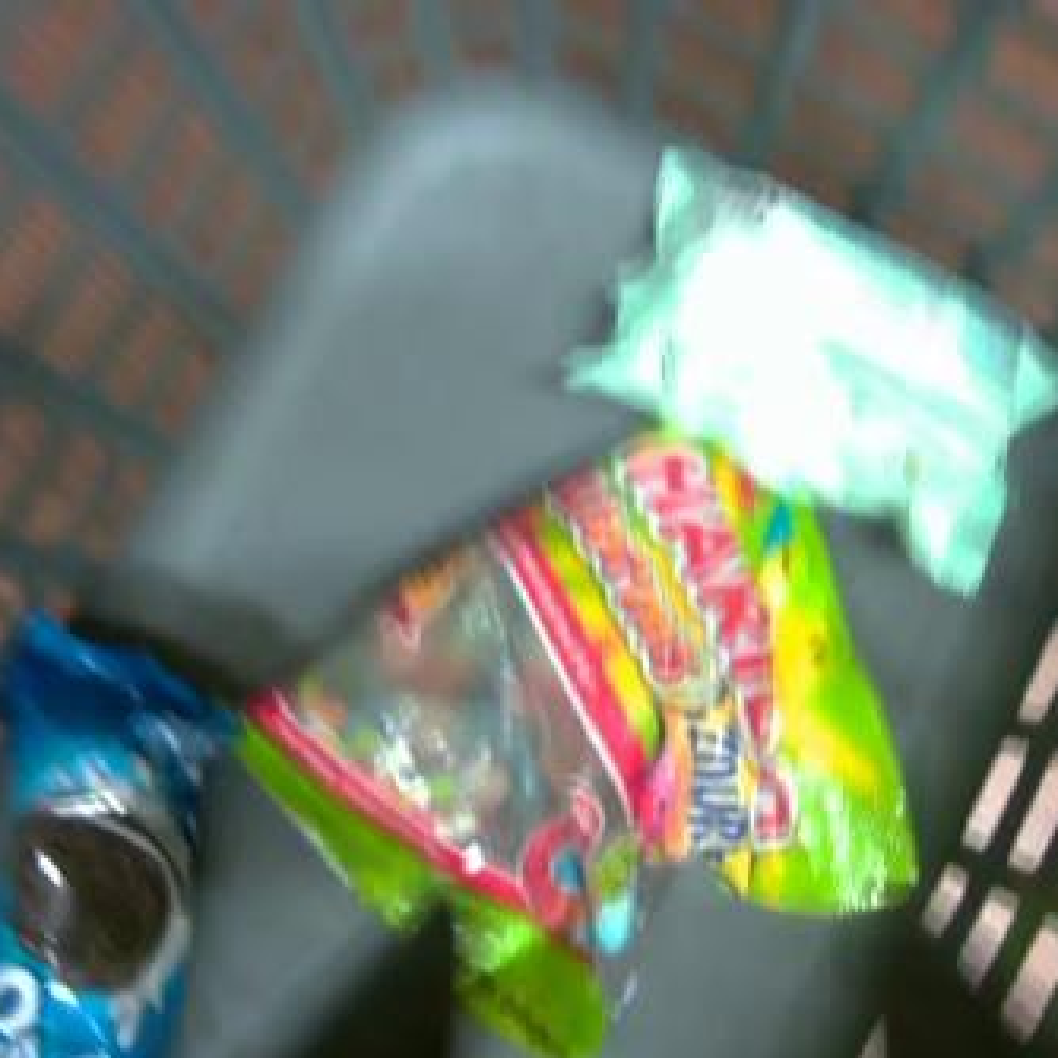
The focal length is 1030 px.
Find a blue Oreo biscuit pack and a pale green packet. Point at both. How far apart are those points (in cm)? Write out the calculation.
Blue Oreo biscuit pack: pixel (83, 920), depth ~ 22.9 cm
Pale green packet: pixel (828, 350), depth ~ 26.2 cm
Offset across the image ~ 21.9 cm
Depth offset = 26.2 - 22.9 = 3.3 cm
Distance = sqrt(offset across the image**2 + depth offset**2) = sqrt(21.9**2 + 3.3**2) = 22.1 cm
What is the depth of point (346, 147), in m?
0.271
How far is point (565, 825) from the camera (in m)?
0.245
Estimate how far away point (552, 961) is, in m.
0.250
